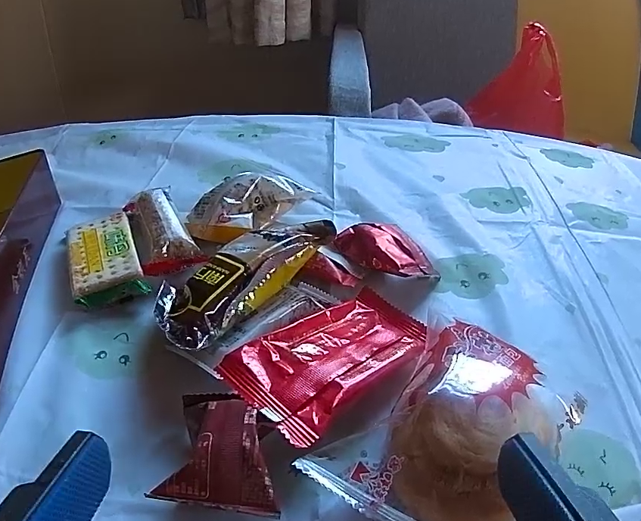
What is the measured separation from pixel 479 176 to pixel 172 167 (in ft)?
0.95

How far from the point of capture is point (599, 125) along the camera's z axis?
1048 mm

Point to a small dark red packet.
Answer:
(224, 450)

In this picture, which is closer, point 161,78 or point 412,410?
point 412,410

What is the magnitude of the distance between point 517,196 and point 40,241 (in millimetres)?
401

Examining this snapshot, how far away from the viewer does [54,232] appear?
0.34m

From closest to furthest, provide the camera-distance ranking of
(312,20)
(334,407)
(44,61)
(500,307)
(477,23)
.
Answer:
1. (334,407)
2. (500,307)
3. (477,23)
4. (312,20)
5. (44,61)

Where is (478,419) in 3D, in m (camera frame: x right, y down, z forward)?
(0.059, 0.058, 0.158)

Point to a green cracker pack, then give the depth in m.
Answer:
(101, 254), 0.290 m

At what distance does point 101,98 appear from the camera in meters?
1.42

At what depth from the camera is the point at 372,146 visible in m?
0.46

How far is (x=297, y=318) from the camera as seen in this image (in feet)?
0.83

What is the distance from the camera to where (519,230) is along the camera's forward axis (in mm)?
349

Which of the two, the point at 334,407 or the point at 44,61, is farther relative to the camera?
the point at 44,61

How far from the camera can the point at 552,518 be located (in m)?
0.07

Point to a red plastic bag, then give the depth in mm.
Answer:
(525, 88), 678 mm

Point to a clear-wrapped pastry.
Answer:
(466, 450)

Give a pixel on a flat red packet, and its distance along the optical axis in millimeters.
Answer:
[322,360], 211 millimeters

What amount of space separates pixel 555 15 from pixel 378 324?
1084 millimetres

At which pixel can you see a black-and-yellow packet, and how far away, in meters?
[230, 291], 0.237 meters

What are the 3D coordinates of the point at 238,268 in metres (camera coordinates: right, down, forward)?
(-0.044, 0.004, 0.246)

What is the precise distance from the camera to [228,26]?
41.61 inches

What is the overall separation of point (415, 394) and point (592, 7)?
3.932 feet
